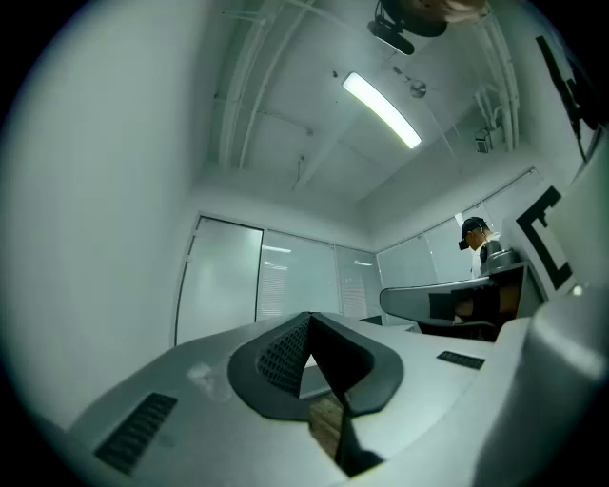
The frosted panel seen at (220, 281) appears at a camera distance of 155.6 centimeters.
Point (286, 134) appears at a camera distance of 200.1 centimeters.
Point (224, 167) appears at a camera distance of 206.0 centimeters.
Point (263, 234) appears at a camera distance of 206.2 centimeters.
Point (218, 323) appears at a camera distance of 135.7 centimeters.
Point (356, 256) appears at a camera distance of 285.4 centimeters.
